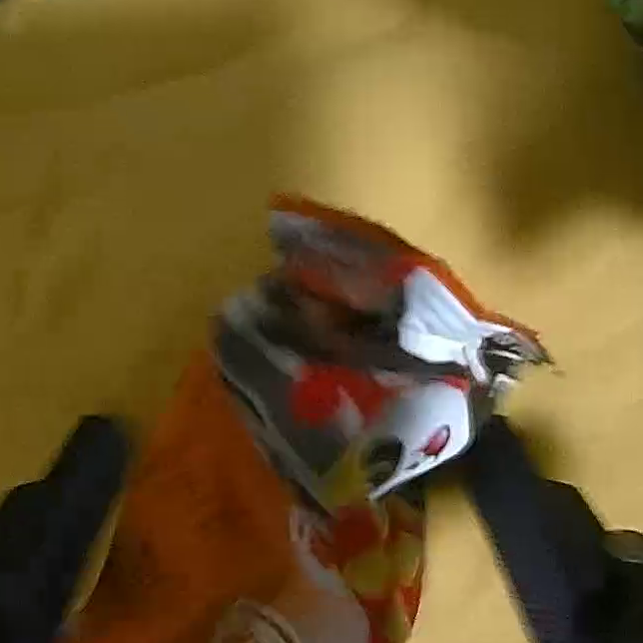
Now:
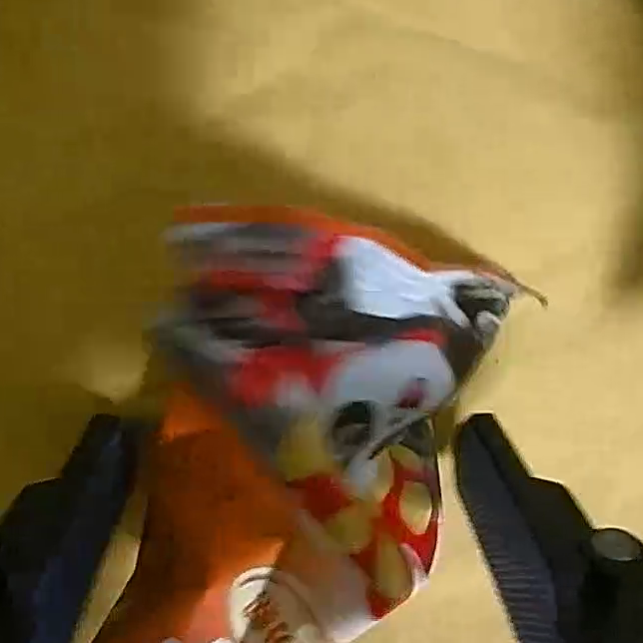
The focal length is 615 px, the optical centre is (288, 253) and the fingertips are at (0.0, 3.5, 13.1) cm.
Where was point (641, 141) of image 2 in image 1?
[461, 29]
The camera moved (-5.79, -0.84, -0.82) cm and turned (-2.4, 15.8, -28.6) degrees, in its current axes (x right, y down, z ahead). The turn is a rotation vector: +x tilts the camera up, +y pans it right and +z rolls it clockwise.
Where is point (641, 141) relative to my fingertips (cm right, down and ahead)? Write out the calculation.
Same point in image 1: (461, 29)
Lens distortion: too large to triangulate
Estimated depth ≈ 11.5 cm
Right of the camera ≈ 7.6 cm
Down from the camera ≈ -2.4 cm
From the fingertips = (right, down, depth) - fingertips = (7.6, -2.4, 11.5) - (0.0, 3.5, 13.1) = (7.6, -5.9, -1.6) cm
Between the fingers? no
